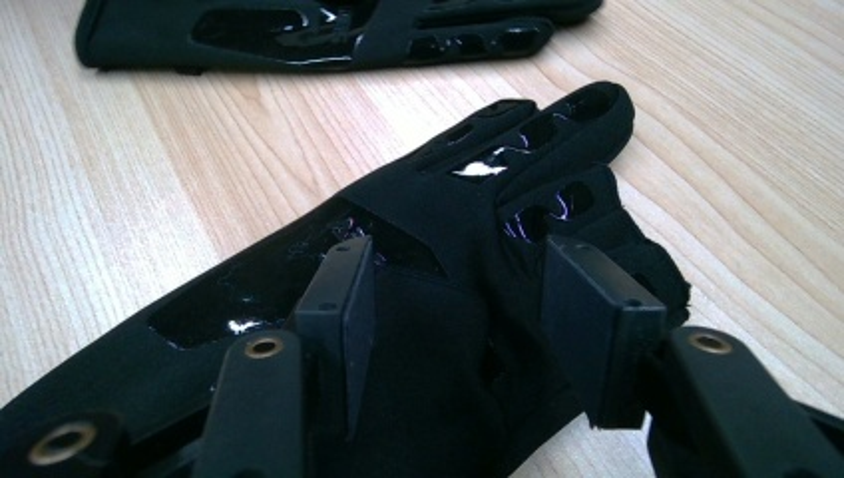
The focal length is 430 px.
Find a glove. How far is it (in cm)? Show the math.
Pixel: (192, 34)
Opposite edges: (76, 35), (548, 35)
Span in pixels = 548 - 76 = 472 px
Actual span: about 19.7 cm
Depth = focal length * actual span / span in pixels = 430 * 19.7 / 472 = 17.9 cm
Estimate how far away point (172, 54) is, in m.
0.18
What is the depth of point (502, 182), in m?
0.13
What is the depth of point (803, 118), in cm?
17.3
